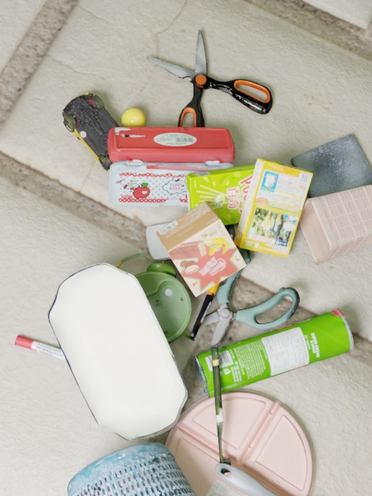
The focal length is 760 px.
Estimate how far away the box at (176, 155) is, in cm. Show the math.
Edge pixels: (108, 158), (234, 158)
True size across the view ≈ 20.2 cm
Size in pixels = 234 − 108 = 126 px
Distance = focal length × true size ÷ size in pixels = 760 × 20.2 ÷ 126 = 121.8 cm
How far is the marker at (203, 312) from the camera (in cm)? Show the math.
Edge pixels: (215, 285), (190, 339)
True size across the view ≈ 9.2 cm
Size in pixels = √((215 − 190)² + (339 − 285)²) = 60 px
Distance = focal length × true size ÷ size in pixels = 760 × 9.2 ÷ 60 = 116.5 cm
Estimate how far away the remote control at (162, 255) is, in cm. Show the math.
Edge pixels: (146, 244), (235, 228)
True size across the view ≈ 14.5 cm
Size in pixels = √((235 − 146)² + (244 − 228)²) = 90 px
Distance = focal length × true size ÷ size in pixels = 760 × 14.5 ÷ 90 = 122.4 cm
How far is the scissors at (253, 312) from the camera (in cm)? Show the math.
Edge pixels: (189, 335), (299, 300)
True size across the view ≈ 17.9 cm
Size in pixels = √((299 − 189)² + (335 − 300)²) = 115 px
Distance = focal length × true size ÷ size in pixels = 760 × 17.9 ÷ 115 = 118.3 cm
